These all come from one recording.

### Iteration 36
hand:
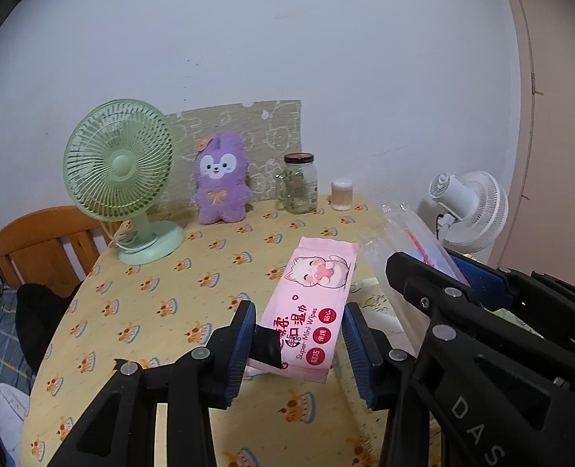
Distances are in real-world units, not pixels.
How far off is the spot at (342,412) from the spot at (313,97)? 68.0 centimetres.
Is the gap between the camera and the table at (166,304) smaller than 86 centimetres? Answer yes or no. Yes.
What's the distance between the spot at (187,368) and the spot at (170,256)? 45.8 centimetres.

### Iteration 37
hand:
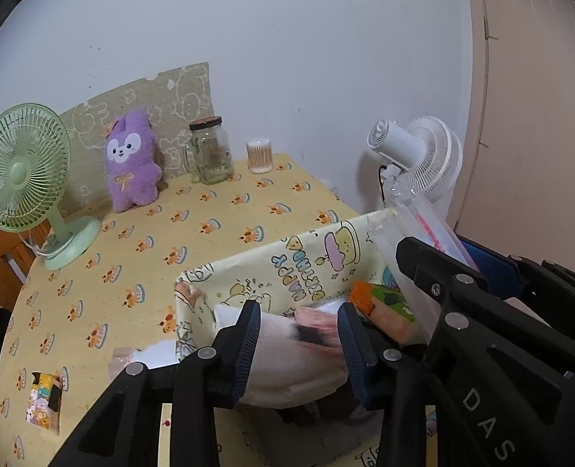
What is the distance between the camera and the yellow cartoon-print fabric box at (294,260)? 18.6 centimetres.

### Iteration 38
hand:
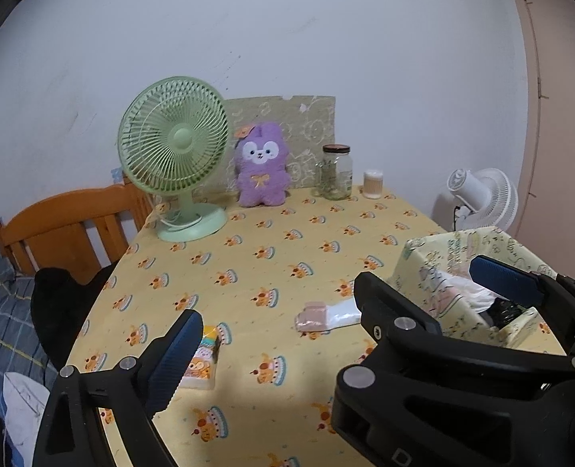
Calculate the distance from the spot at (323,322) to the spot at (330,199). 43.1 centimetres.

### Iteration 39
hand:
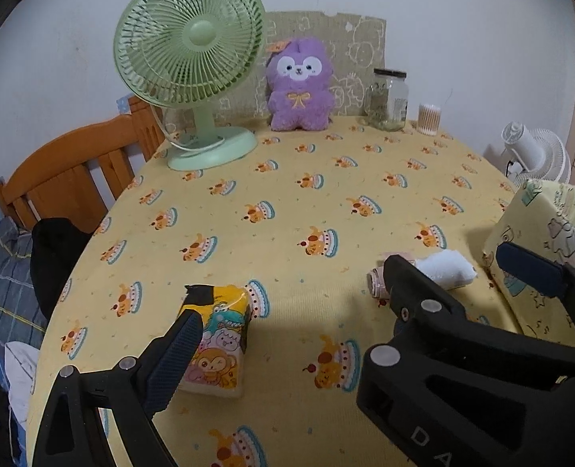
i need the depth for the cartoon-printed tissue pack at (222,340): 13.6 centimetres.

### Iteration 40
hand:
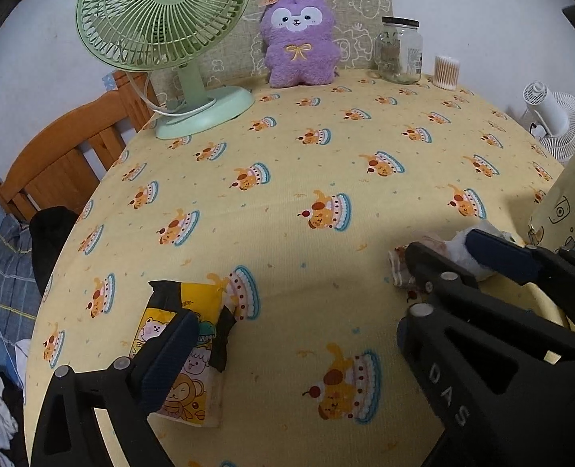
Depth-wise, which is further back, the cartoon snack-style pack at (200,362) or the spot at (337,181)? The spot at (337,181).
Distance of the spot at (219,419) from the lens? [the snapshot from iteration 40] 9.2 centimetres.

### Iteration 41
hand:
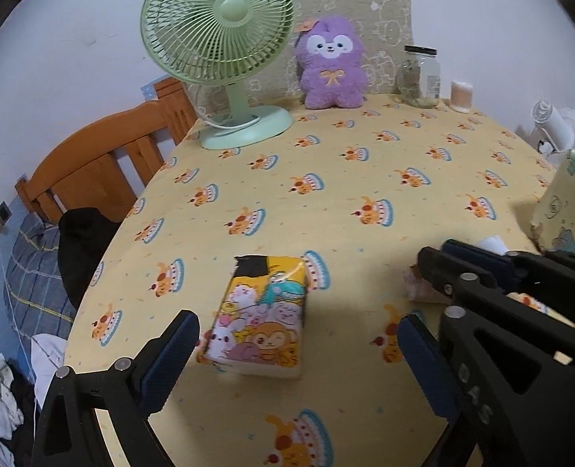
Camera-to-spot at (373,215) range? 20.8 centimetres.
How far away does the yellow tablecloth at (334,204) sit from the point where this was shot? 22.8 centimetres.
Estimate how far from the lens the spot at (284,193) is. 25.5 centimetres.
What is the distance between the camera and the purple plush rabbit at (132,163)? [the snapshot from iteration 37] 43.8 centimetres.
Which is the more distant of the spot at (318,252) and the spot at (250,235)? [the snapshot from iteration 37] The spot at (250,235).
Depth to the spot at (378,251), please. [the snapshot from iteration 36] 13.6 centimetres.
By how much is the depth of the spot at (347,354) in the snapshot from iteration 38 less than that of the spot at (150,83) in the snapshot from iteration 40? 19.1 centimetres.
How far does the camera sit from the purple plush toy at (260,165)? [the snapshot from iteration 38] 59.1 centimetres.
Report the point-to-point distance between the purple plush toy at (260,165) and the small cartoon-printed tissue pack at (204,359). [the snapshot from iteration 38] 47.6 centimetres.
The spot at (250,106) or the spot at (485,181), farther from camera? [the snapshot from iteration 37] The spot at (485,181).
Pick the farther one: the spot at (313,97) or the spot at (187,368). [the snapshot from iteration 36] The spot at (313,97).
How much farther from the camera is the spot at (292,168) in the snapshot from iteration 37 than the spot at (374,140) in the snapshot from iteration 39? 12.7 centimetres.
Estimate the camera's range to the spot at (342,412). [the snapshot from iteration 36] 19.7 centimetres.
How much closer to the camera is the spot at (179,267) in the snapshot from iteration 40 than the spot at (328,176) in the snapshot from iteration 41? 10.4 centimetres.
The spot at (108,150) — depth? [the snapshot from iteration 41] 55.6 centimetres.
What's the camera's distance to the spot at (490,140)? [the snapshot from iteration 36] 72.8 centimetres.
